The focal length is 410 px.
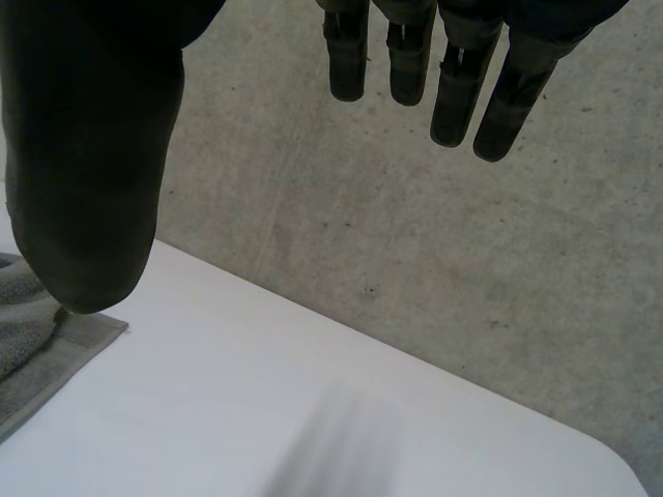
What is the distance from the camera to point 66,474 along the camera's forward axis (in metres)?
0.30

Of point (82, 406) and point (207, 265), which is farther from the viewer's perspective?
point (207, 265)

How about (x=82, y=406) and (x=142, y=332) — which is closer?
(x=82, y=406)

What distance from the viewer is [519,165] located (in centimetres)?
59.9

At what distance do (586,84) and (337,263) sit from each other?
451 millimetres

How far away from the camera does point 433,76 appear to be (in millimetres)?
610

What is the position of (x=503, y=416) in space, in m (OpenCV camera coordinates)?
(0.258, 0.252, 0.594)

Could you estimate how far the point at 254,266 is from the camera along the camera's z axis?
0.75 meters

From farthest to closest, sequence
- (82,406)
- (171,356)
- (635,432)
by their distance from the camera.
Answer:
(635,432) → (171,356) → (82,406)

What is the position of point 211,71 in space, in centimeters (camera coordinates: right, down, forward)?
(-20.4, -30.5, 71.5)

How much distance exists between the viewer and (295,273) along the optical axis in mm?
731

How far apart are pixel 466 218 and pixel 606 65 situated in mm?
274

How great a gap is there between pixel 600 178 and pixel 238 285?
0.59m

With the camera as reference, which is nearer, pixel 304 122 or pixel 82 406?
pixel 82 406

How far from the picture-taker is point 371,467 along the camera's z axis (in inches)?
15.94

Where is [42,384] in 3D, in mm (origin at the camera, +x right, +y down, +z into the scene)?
(-263, 129, 373)

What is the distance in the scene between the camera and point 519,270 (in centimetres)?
62.2

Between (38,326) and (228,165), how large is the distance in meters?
0.40

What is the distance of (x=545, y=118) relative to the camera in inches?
22.81

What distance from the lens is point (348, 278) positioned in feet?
2.31

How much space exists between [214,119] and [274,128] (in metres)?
0.12

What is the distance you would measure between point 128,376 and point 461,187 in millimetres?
512

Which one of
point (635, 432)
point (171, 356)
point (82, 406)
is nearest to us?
point (82, 406)
